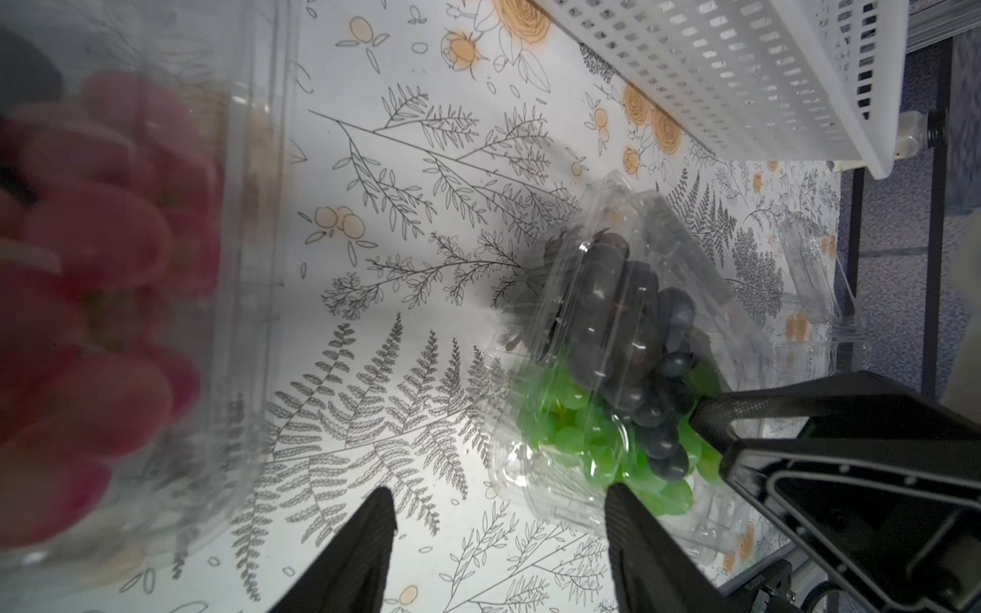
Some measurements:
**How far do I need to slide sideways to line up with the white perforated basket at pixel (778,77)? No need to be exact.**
Estimate: 149 millimetres right.

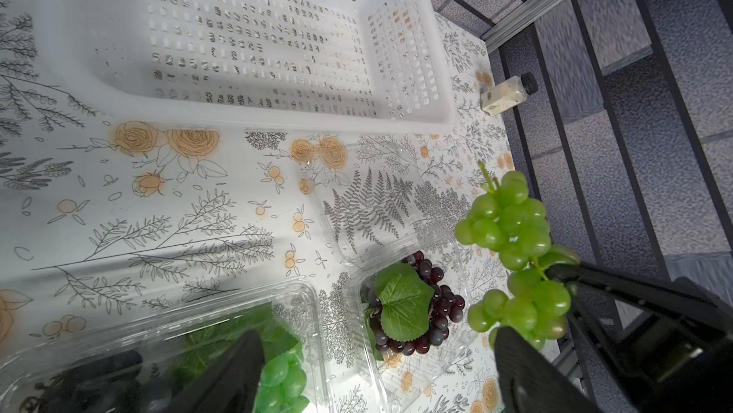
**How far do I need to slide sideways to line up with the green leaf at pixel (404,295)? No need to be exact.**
Estimate: 32 millimetres right.

